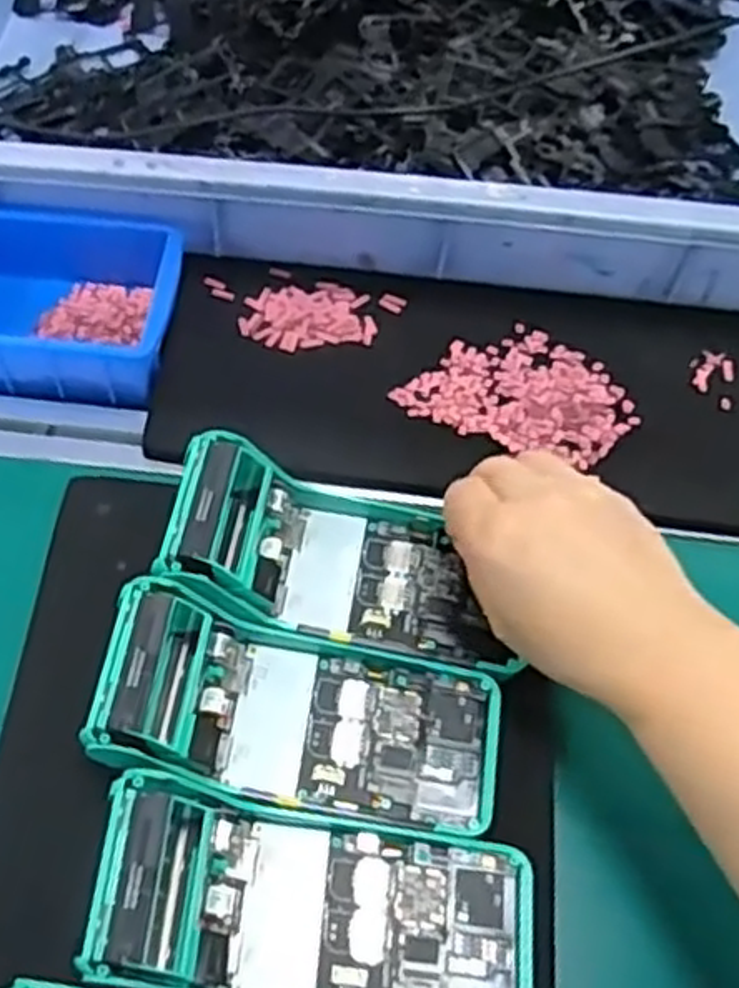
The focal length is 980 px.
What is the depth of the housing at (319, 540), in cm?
45.0
